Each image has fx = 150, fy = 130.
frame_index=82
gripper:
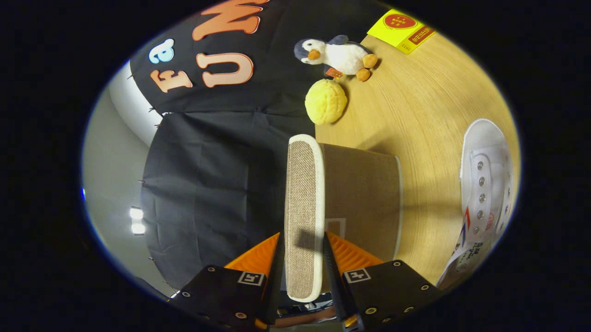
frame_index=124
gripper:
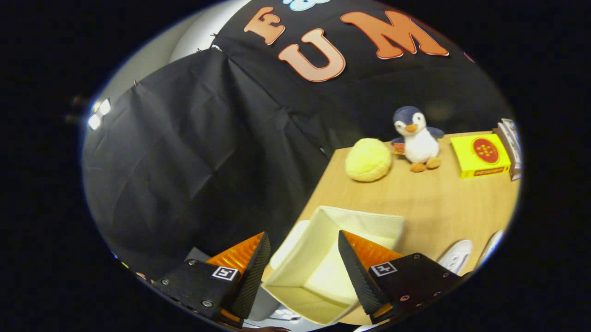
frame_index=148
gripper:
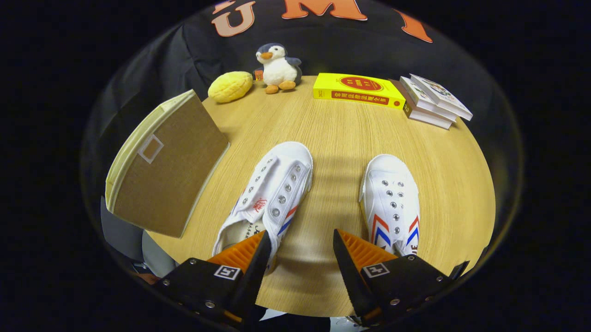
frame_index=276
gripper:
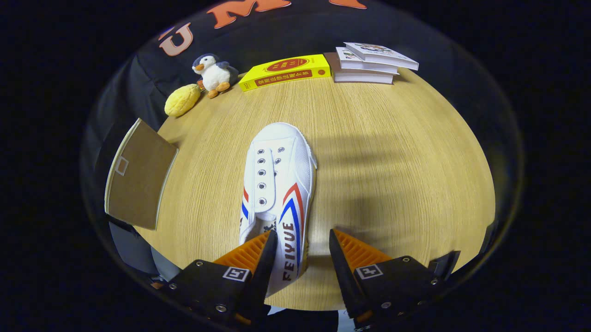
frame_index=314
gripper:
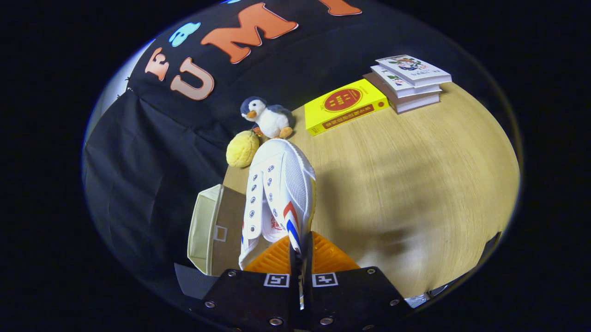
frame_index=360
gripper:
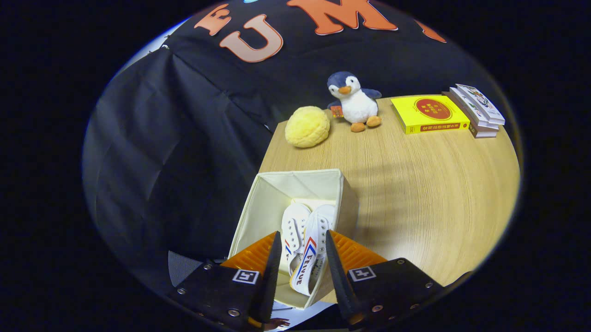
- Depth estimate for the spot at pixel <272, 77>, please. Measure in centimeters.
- Approximately 64.6 centimetres.
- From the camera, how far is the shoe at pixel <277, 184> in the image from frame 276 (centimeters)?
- Maybe 16.2 centimetres.
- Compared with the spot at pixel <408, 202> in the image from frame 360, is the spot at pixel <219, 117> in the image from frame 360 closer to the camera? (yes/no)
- No.
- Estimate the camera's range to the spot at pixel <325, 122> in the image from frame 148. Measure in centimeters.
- It's roughly 32.7 centimetres from the lens.
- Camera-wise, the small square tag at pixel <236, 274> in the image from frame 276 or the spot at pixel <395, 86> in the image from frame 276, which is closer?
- The small square tag at pixel <236, 274> in the image from frame 276 is closer.
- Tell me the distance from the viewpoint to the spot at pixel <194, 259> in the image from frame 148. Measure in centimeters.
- It's about 6.5 centimetres away.
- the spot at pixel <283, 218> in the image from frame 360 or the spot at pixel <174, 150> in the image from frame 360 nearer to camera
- Should be the spot at pixel <283, 218> in the image from frame 360.
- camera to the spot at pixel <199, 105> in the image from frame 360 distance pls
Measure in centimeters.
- That's 68.0 centimetres.
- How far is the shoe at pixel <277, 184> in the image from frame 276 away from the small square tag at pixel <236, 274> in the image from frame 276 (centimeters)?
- That's roughly 11.3 centimetres.
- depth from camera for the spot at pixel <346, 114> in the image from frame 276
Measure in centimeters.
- Maybe 25.6 centimetres.
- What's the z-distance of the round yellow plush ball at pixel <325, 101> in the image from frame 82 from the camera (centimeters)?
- Looks like 44.9 centimetres.
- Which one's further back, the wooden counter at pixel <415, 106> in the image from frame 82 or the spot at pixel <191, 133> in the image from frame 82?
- the spot at pixel <191, 133> in the image from frame 82
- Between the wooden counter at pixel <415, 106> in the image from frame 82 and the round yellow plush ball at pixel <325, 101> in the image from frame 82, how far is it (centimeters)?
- Around 31.1 centimetres, point to point.
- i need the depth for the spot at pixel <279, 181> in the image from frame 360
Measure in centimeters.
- I'd say 33.4 centimetres.
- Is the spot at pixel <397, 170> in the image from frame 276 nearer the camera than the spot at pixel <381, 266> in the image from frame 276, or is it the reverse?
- The spot at pixel <381, 266> in the image from frame 276 is closest.
